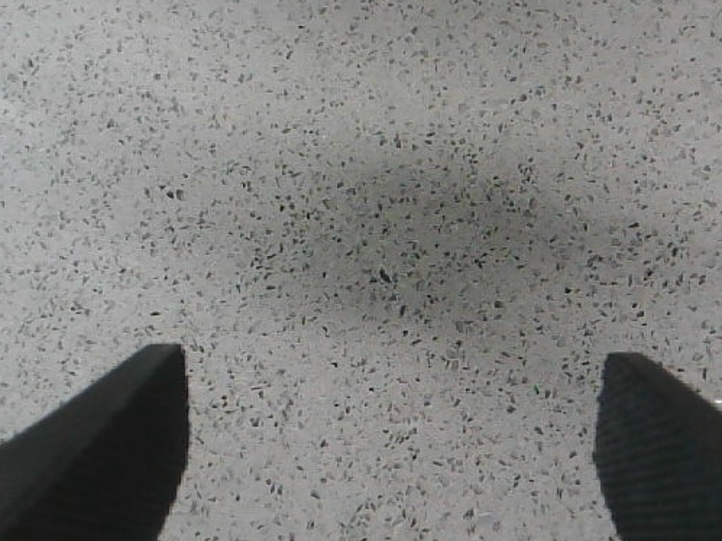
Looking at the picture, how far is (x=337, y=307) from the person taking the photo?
9.81 inches

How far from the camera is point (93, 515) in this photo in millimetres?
90

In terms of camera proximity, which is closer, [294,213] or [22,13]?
[294,213]

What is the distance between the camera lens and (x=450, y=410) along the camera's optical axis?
23.7 cm

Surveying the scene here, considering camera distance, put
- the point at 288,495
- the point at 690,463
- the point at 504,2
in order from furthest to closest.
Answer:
the point at 504,2
the point at 288,495
the point at 690,463

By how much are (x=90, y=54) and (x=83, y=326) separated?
106 millimetres

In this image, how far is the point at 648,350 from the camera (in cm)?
23.1

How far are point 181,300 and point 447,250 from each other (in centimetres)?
9.6

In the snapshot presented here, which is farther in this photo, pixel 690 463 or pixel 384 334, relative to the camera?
pixel 384 334

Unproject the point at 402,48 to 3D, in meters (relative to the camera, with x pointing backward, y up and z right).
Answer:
(-0.264, 0.084, 0.016)

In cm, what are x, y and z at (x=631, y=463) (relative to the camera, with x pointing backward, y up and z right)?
(-10.9, -2.9, 4.1)

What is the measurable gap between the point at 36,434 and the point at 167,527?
0.169m

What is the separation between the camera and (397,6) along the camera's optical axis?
0.267 metres

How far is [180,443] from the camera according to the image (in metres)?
0.120

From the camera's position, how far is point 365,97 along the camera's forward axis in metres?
0.262

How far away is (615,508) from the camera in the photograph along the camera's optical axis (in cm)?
11.5

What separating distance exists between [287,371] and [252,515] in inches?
1.85

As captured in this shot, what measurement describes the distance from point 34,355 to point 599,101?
0.722ft

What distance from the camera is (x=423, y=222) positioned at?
0.250 metres

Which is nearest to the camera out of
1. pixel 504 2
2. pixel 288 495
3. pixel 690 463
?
pixel 690 463

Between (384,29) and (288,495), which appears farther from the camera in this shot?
(384,29)

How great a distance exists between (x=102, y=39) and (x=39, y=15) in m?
0.029

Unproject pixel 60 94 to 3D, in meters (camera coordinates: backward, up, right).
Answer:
(-0.279, 0.068, -0.116)
